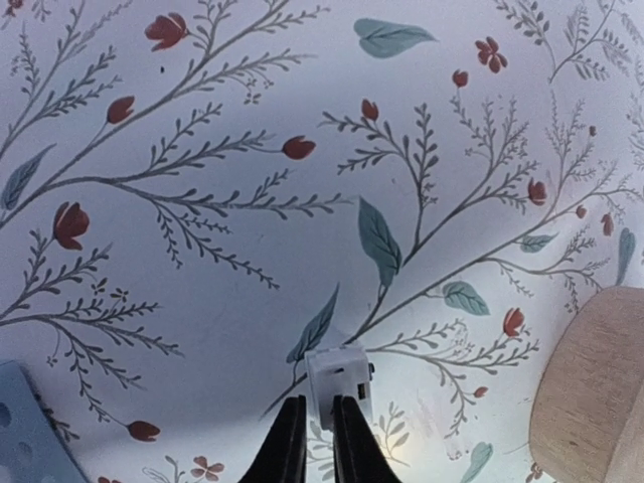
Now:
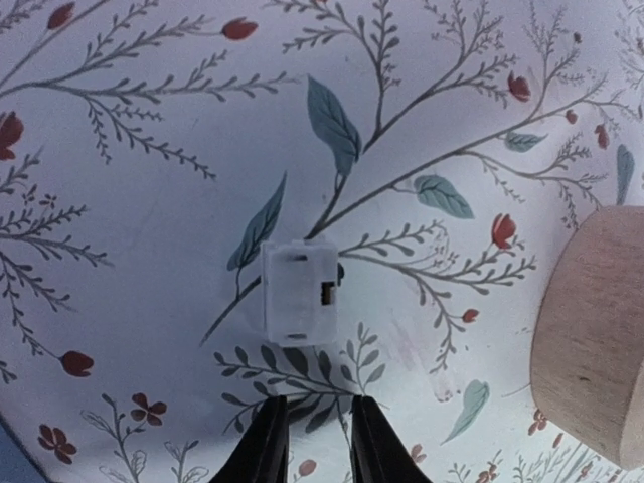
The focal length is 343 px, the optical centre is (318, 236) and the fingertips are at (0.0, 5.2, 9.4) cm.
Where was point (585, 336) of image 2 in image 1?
[576, 409]
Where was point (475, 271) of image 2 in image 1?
[487, 356]
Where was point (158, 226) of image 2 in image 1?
[227, 326]
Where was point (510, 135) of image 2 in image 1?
[526, 238]
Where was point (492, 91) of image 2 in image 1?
[514, 199]
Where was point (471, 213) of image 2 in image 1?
[487, 310]
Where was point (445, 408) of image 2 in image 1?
[455, 464]
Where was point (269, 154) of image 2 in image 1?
[324, 269]
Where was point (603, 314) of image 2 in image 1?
[592, 392]
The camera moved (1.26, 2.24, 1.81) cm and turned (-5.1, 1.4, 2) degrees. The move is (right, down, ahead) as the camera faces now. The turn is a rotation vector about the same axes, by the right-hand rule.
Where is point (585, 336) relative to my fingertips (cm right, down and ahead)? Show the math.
In image 1: (576, 409)
Lens distortion: too large to triangulate
Estimated depth ≈ 8.7 cm
Right of the camera ≈ 8.9 cm
Down from the camera ≈ 3.3 cm
Offset = (right, down, depth) - fingertips = (8.9, 3.3, 8.7) - (0.0, 5.2, 9.4) = (8.9, -1.9, -0.7) cm
Would the fingertips close on that exact spot? no
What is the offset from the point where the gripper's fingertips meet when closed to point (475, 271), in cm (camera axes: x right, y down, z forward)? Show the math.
In image 1: (487, 356)
Lens distortion: too large to triangulate
Estimated depth ≈ 10.3 cm
Right of the camera ≈ 5.1 cm
Down from the camera ≈ 1.1 cm
Offset = (right, down, depth) - fingertips = (5.1, 1.1, 10.3) - (0.0, 5.2, 9.4) = (5.1, -4.1, 0.9) cm
Would the fingertips close on that exact spot? no
